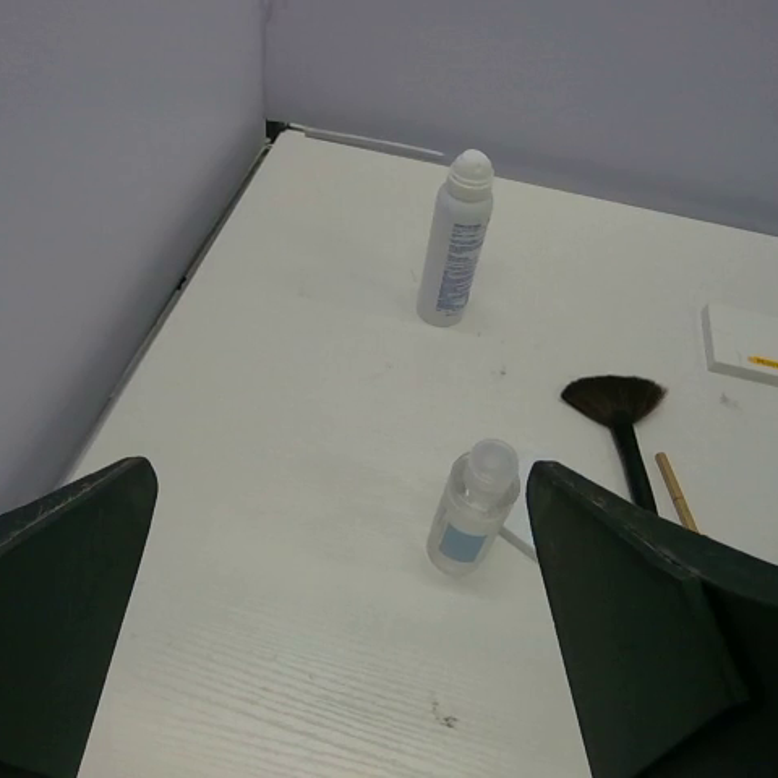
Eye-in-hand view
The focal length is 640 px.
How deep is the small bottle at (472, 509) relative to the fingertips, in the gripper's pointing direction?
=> 9.6 centimetres
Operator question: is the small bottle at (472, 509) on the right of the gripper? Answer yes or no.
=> yes
